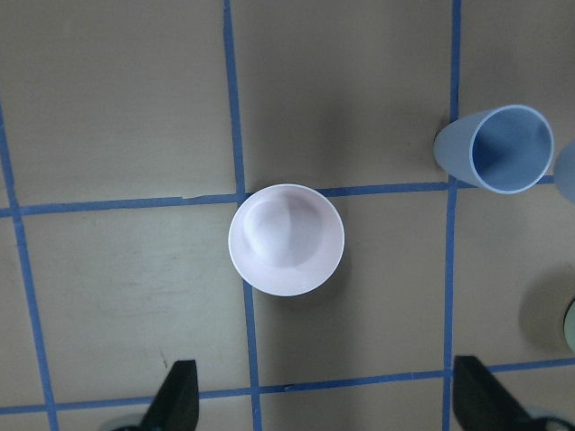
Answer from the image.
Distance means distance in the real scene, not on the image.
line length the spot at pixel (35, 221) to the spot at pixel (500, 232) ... 52.5 cm
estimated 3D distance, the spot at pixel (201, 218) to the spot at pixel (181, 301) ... 10.0 cm
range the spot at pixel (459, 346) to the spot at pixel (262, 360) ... 24.3 cm
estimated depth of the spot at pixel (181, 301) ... 48.2 cm
